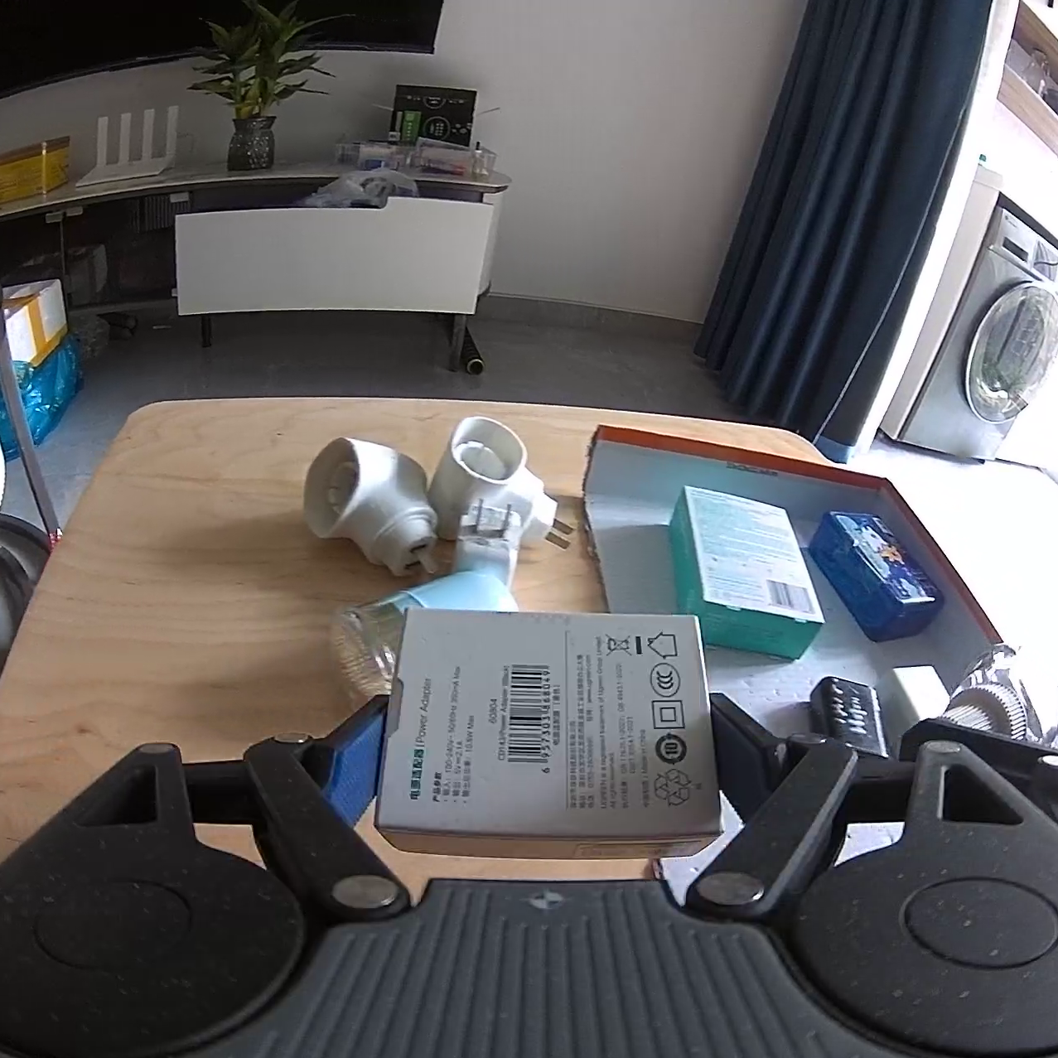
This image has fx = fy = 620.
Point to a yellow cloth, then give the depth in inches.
Not in this picture
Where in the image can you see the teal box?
[749, 572]
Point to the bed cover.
Not in frame
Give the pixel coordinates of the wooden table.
[165, 580]
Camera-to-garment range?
Not in frame
